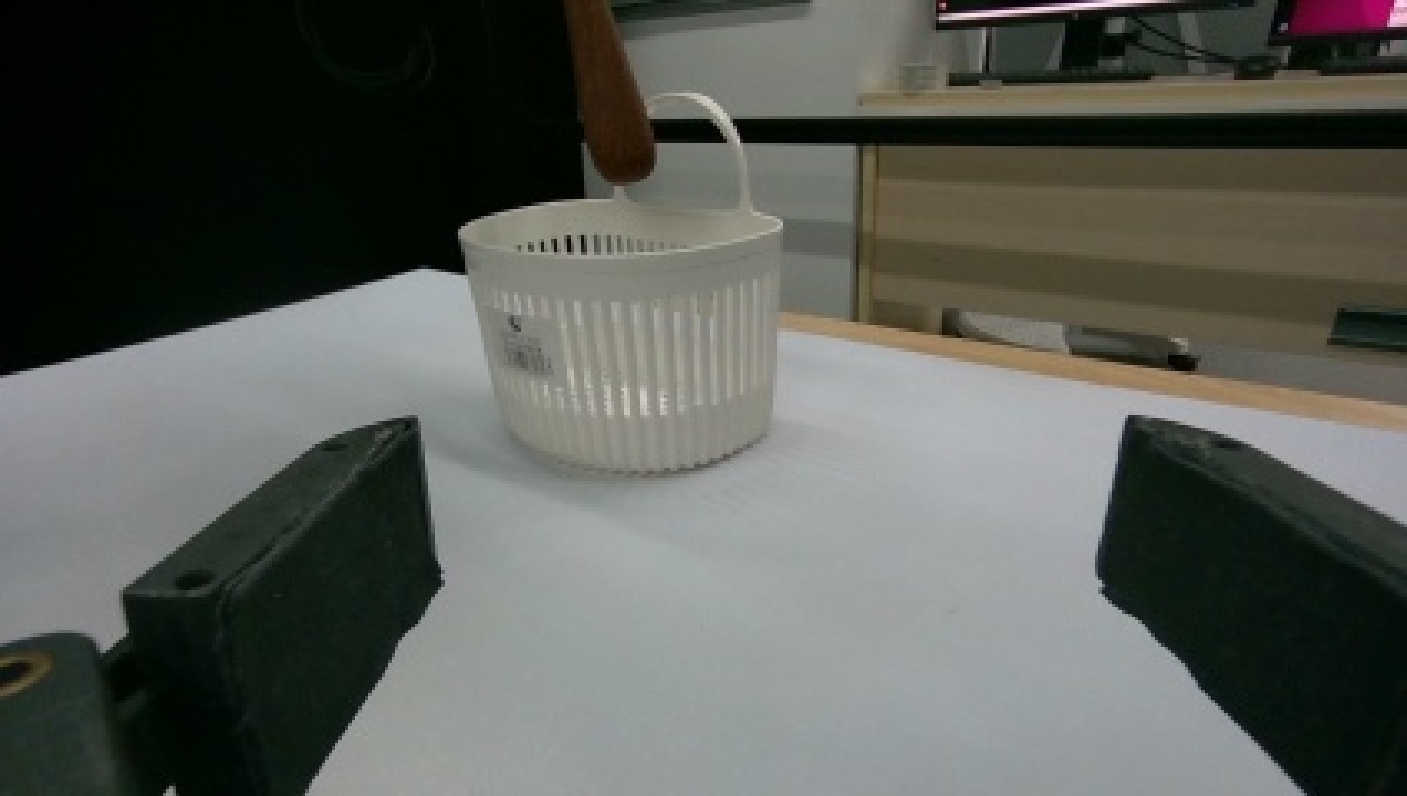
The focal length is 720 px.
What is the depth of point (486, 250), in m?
0.301
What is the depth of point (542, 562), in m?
0.267
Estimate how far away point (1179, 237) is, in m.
1.216
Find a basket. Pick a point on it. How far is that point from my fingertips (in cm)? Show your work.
Where the fingertips would meet: at (759, 439), depth ≈ 11.2 cm
Basket: at (625, 333), depth ≈ 29.2 cm
Ahead = object depth - fingertip depth = 29.2 - 11.2 = 18.0 cm
Right of the fingertips ≈ -4.0 cm
Down from the fingertips ≈ -3.2 cm
Straight-line distance = √(ahead² + right² + down²) = √(18.0² + (-4.0)² + (-3.2)²) = 18.7 cm
